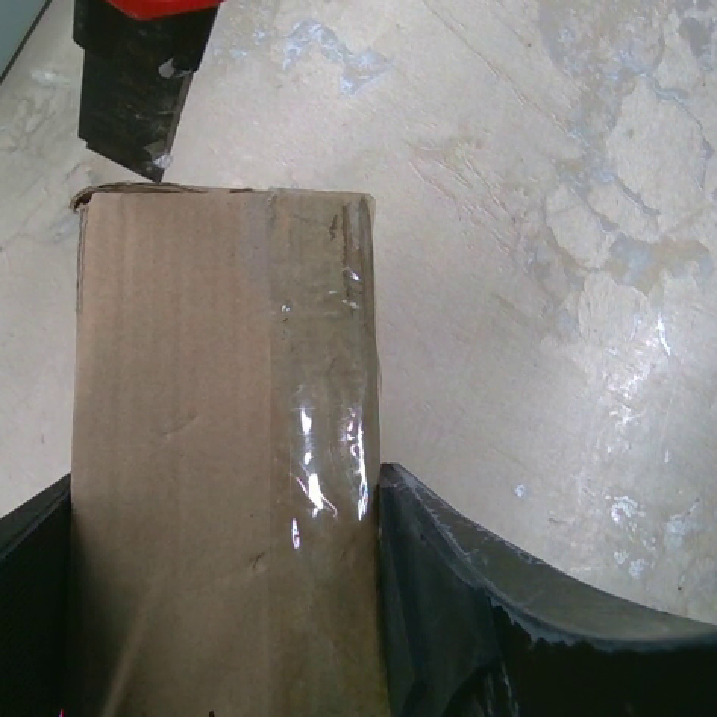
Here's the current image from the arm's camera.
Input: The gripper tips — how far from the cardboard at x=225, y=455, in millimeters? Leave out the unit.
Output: 27
